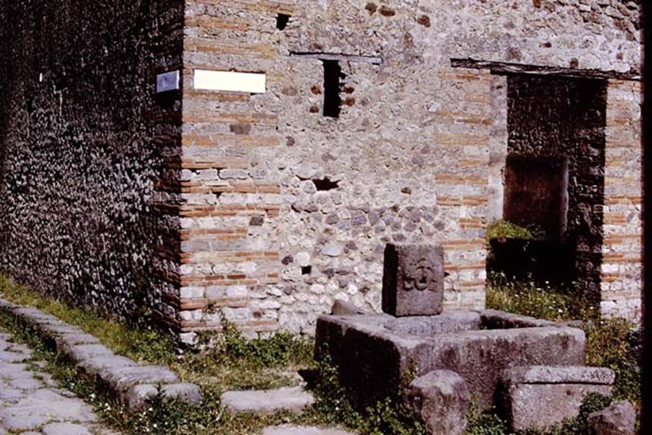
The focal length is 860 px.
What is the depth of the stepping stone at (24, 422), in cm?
578.9
